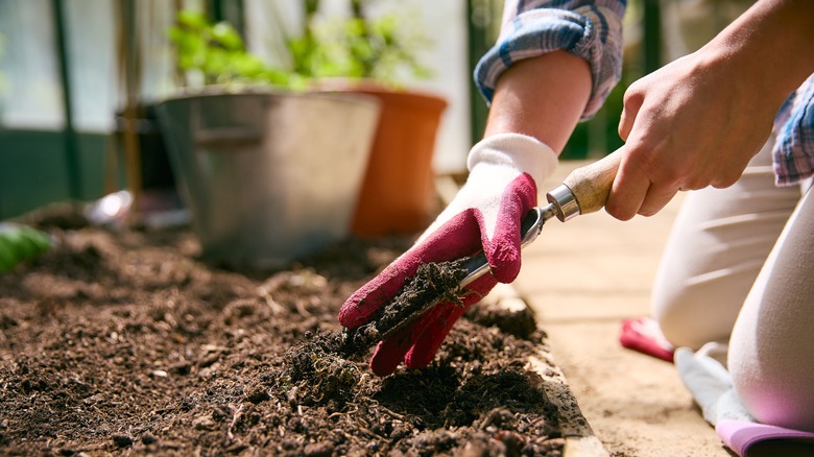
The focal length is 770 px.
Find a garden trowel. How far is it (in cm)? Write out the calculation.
Position in the image: (558, 207)
Edge pixels: (368, 340), (619, 161)
Apparent span = sqrt((619 - 368)**2 + (340 - 161)**2) = 308 px
True span ~ 21.6 cm
Distance = focal length * true span / apparent span = 770 * 21.6 / 308 = 54.0 cm
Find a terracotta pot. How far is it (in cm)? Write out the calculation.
Position in the image: (398, 161)
Edge pixels: (393, 233), (401, 91)
Apparent span = sqrt((401 - 393)**2 + (233 - 91)**2) = 142 px
True span ~ 26.1 cm
Distance = focal length * true span / apparent span = 770 * 26.1 / 142 = 141.5 cm
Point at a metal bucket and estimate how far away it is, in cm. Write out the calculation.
Position in the image: (268, 169)
Edge pixels: (174, 173), (366, 165)
Apparent span = sqrt((366 - 174)**2 + (173 - 165)**2) = 192 px
True span ~ 27.5 cm
Distance = focal length * true span / apparent span = 770 * 27.5 / 192 = 110.3 cm
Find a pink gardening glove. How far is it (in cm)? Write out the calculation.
Position in the image: (458, 240)
Edge pixels: (370, 367), (540, 142)
Apparent span = sqrt((540 - 370)**2 + (367 - 142)**2) = 282 px
True span ~ 20.7 cm
Distance = focal length * true span / apparent span = 770 * 20.7 / 282 = 56.5 cm
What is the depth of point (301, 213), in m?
1.134
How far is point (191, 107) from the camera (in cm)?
106.1
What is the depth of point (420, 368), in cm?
58.1
